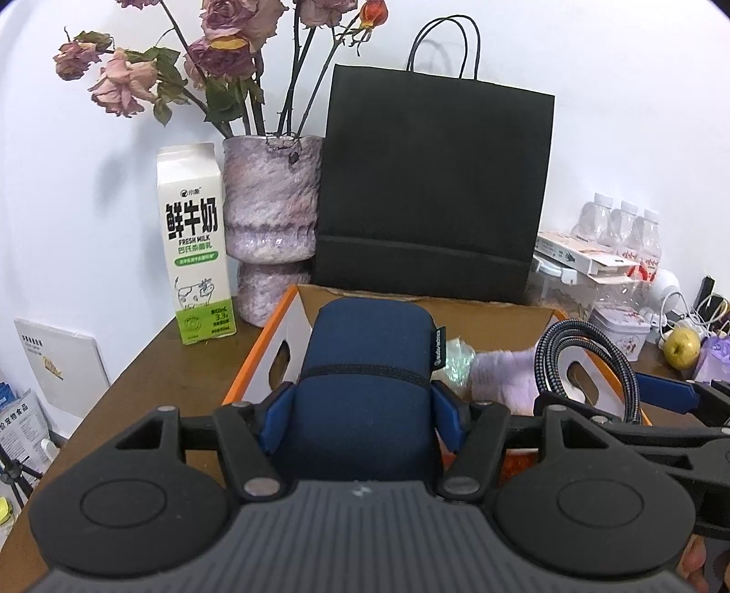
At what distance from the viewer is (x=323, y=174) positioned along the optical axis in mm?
356

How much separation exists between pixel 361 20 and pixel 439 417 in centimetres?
27.2

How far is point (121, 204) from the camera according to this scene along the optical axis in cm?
47.9

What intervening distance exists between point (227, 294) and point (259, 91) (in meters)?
0.236

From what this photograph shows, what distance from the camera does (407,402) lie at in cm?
13.1

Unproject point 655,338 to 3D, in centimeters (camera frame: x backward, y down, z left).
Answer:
(-45.6, 6.3, -54.3)

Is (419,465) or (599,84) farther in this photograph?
(599,84)

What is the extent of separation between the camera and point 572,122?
39.3cm

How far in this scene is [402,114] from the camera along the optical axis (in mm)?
325

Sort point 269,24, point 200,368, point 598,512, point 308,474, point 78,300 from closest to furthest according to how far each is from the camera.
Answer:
point 598,512, point 308,474, point 269,24, point 200,368, point 78,300

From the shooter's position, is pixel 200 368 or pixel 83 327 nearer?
pixel 200 368

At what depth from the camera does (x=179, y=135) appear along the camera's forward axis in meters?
0.432

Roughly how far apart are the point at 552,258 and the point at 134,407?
1.717 feet

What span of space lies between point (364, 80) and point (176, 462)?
37.8cm

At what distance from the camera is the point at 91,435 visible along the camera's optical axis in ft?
0.746

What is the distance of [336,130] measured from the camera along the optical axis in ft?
1.100

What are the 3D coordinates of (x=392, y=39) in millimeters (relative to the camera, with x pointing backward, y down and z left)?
(-366, -368, -41)

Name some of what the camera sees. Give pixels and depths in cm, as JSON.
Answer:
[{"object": "navy soft pouch", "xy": [365, 361], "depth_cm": 14.6}, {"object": "brown table", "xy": [151, 370], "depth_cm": 32.8}, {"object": "orange cardboard box", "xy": [274, 338], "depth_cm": 30.2}]
